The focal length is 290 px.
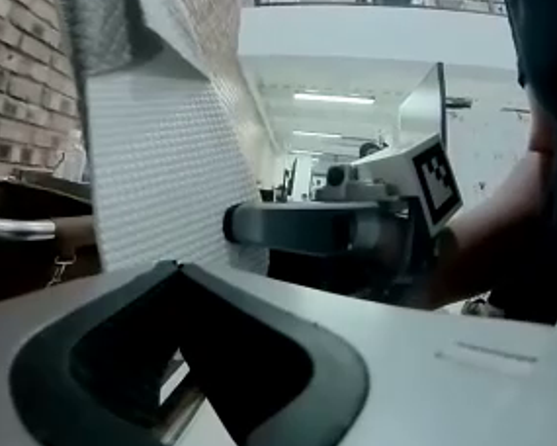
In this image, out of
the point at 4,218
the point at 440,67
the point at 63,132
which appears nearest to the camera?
the point at 4,218

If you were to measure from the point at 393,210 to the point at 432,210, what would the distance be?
35mm

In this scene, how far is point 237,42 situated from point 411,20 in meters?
1.889

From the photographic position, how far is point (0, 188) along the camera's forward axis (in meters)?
0.498

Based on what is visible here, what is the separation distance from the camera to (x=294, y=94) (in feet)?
13.608

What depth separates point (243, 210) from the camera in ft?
0.590

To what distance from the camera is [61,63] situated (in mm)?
618

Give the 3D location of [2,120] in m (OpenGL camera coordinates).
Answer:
(-0.662, 0.211, -0.482)

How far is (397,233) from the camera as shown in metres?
0.217

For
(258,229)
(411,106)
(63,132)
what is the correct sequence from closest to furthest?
(258,229) → (63,132) → (411,106)

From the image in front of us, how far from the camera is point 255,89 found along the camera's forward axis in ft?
12.835

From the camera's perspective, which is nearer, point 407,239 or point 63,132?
point 407,239

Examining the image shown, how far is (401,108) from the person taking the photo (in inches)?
87.03

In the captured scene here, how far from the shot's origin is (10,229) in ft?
0.788

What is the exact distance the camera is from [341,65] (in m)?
3.016

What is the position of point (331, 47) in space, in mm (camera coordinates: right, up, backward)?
(637, 1711, -2751)

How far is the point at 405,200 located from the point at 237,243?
4.71 inches

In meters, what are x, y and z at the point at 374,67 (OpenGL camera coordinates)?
(1.131, 1.588, -3.011)

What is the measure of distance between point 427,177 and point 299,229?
110mm

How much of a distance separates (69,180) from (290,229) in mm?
570

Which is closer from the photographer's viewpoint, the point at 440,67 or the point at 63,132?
the point at 63,132

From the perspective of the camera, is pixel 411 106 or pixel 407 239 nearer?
pixel 407 239

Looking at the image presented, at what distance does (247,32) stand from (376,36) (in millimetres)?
1368
